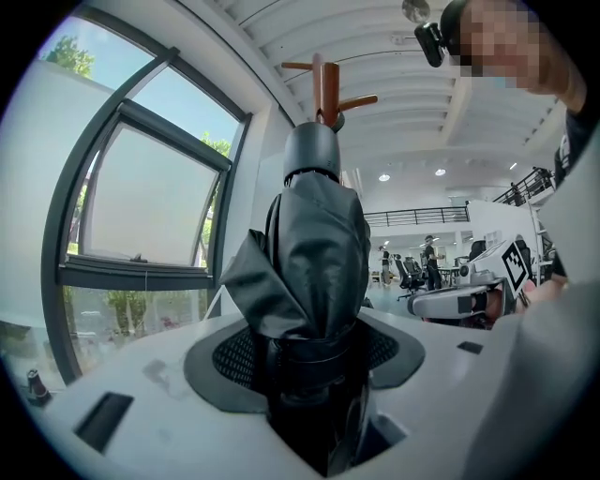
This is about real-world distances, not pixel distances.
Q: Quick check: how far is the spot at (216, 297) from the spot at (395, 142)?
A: About 101.4 inches apart.
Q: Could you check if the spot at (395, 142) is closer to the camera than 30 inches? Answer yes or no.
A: No
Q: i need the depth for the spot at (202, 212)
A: I'd say 35.0 inches.
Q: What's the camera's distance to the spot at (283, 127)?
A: 46.7 inches.
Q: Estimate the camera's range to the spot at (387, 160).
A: About 69.5 inches.
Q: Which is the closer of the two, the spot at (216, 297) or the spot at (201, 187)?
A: The spot at (216, 297) is closer to the camera.
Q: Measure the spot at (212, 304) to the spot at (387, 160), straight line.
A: The distance is about 100.0 inches.
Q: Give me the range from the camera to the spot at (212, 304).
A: It's roughly 21.1 inches from the lens.
